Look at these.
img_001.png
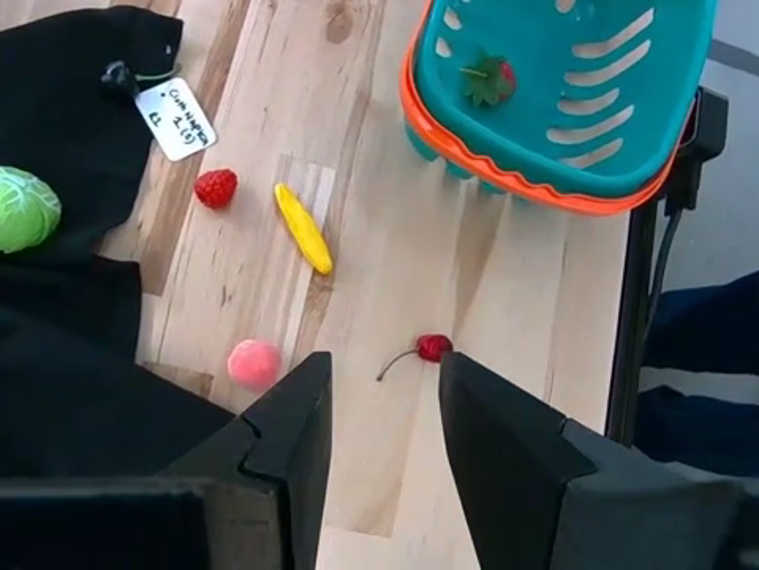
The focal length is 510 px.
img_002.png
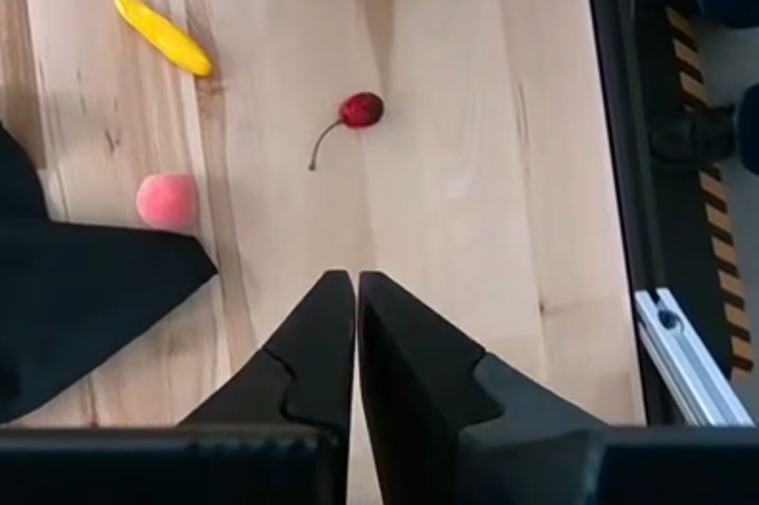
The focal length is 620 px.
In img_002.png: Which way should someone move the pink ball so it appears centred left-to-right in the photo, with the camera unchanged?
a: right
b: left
a
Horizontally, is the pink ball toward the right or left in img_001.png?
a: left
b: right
a
